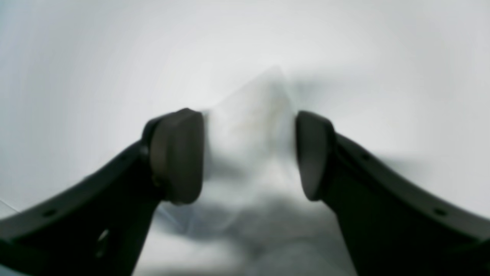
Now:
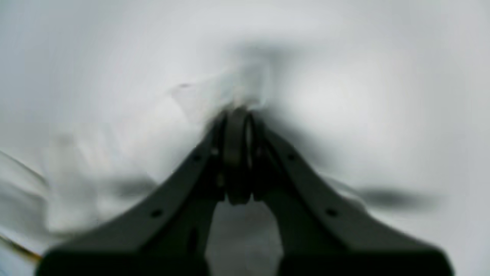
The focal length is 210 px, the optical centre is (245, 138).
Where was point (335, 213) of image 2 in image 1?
on the gripper
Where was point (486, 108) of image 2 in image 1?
out of view
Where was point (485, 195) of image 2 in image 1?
out of view
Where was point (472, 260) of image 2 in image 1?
out of view
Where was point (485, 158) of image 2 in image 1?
out of view
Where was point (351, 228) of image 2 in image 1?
on the gripper
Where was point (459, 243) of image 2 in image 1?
out of view
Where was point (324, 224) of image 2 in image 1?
on the gripper
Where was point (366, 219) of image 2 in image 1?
on the gripper
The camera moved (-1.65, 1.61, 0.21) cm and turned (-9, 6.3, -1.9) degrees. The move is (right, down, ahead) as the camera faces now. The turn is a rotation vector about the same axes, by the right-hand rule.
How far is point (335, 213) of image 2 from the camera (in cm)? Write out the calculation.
Same point in image 1: it moves with the camera, so can't triangulate
Depth ≈ 5.8 cm
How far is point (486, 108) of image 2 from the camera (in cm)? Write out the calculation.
Same point in image 1: out of view, so can't triangulate
Depth ≈ 9.9 cm
